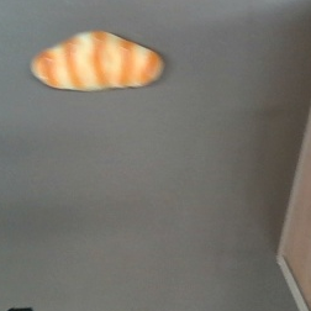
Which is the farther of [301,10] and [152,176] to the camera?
[152,176]

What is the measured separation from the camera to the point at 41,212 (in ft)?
1.933

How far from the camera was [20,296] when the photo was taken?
24.34 inches

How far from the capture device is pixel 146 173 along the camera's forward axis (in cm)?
57.2

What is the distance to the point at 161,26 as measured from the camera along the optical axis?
52.8cm

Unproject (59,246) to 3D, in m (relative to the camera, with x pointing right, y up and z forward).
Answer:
(-0.114, -0.109, 0.600)

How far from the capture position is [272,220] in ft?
1.900

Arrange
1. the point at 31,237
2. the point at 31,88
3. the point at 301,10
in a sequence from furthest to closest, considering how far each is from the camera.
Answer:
the point at 31,237 → the point at 31,88 → the point at 301,10

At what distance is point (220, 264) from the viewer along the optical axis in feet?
1.959

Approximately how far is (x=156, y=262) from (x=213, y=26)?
0.959ft

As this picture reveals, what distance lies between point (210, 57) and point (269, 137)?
0.117 meters

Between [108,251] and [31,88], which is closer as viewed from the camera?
[31,88]

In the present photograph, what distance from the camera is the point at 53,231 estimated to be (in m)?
0.595

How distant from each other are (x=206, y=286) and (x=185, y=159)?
6.61 inches

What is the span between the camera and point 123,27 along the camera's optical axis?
0.530 metres

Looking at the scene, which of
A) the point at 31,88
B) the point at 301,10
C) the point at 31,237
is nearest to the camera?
the point at 301,10

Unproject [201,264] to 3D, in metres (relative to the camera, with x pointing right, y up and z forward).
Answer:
(0.059, -0.135, 0.598)

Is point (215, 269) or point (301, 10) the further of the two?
point (215, 269)

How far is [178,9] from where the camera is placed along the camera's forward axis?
52.2cm

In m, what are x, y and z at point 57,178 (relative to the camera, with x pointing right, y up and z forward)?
(-0.113, -0.026, 0.578)

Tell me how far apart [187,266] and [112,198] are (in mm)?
126

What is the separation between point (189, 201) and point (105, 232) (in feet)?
0.355

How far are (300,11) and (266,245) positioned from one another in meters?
0.283
